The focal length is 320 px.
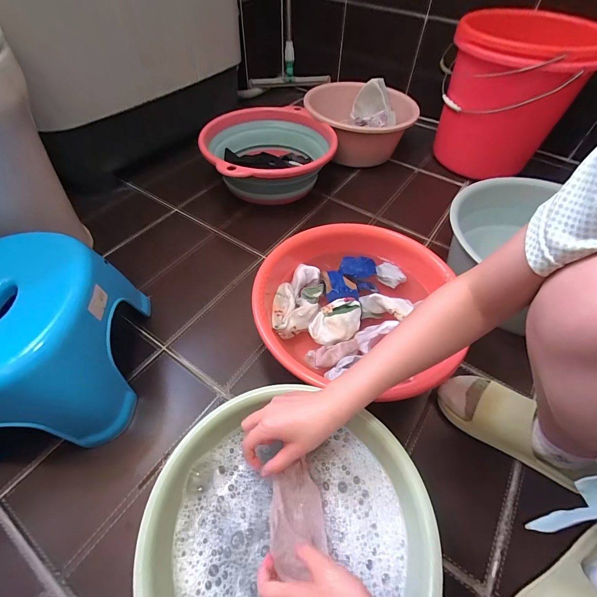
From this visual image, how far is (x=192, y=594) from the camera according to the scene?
1.099 feet

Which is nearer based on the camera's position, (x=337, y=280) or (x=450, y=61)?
(x=337, y=280)

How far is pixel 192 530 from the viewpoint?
370 mm

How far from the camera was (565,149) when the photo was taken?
1.033 metres

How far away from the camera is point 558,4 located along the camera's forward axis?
0.868 meters

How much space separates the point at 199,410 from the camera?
72.8 centimetres

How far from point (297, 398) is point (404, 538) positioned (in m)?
0.201

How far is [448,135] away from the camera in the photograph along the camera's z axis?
914 millimetres

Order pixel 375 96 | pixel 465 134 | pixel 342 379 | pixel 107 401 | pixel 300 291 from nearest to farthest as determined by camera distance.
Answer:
1. pixel 342 379
2. pixel 107 401
3. pixel 300 291
4. pixel 465 134
5. pixel 375 96

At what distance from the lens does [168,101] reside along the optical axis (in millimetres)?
865

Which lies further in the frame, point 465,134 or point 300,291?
point 465,134

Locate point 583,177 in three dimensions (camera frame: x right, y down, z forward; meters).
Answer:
(0.213, -0.090, 0.235)

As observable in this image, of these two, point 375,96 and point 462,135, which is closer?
point 462,135

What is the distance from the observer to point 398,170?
3.260 feet

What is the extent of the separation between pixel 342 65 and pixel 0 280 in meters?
1.421

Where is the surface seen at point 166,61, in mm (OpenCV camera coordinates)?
(-418, -752, 1003)

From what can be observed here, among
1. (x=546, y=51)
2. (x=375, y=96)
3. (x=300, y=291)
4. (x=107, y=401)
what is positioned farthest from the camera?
(x=375, y=96)

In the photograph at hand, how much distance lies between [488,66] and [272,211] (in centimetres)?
62.5

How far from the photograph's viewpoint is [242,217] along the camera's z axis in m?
0.842

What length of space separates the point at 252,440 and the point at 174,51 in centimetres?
114.4

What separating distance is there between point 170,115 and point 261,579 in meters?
1.035

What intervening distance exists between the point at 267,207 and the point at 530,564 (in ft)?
2.766

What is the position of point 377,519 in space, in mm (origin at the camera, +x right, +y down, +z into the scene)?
(95, 266, 380)
